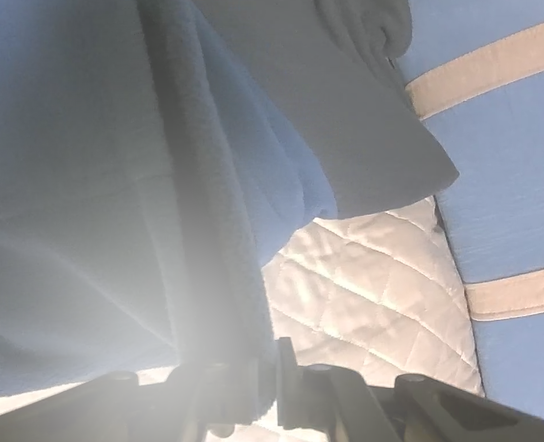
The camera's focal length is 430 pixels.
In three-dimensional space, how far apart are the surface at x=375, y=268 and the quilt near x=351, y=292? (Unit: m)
0.034
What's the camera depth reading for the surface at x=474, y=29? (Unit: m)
0.367
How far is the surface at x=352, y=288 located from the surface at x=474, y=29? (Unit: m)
0.288
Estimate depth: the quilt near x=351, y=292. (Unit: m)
0.366
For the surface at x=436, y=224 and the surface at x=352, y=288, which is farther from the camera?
surface at x=436, y=224
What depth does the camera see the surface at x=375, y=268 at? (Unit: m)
0.380
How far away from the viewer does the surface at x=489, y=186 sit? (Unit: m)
0.389
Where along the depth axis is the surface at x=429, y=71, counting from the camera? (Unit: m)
0.412
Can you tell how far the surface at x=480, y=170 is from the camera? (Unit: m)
0.394
